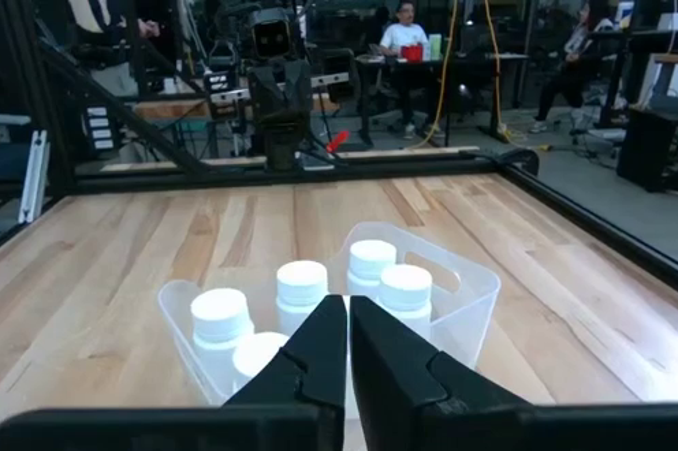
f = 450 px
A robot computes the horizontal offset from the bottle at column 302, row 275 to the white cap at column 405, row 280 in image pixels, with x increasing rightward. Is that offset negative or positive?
Positive
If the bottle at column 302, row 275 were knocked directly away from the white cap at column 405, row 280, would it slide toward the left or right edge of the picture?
Left
